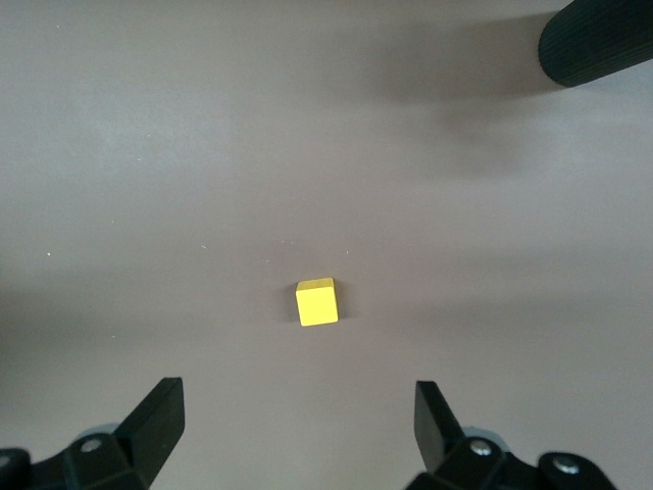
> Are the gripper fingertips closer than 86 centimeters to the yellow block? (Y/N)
Y.
